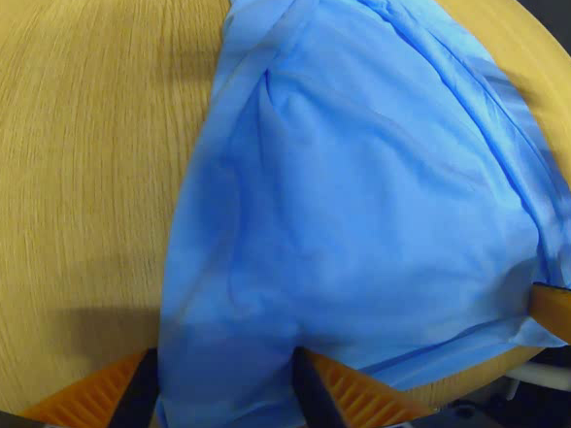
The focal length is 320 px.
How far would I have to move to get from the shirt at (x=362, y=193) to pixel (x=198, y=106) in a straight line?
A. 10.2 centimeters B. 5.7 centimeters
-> A. 10.2 centimeters
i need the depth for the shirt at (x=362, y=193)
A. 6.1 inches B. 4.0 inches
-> A. 6.1 inches
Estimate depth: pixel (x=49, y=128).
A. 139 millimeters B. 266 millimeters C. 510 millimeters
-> A. 139 millimeters
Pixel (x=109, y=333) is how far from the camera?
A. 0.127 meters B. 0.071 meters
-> A. 0.127 meters
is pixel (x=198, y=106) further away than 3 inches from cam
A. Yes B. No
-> A. Yes
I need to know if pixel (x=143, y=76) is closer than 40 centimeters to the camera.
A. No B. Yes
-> B. Yes
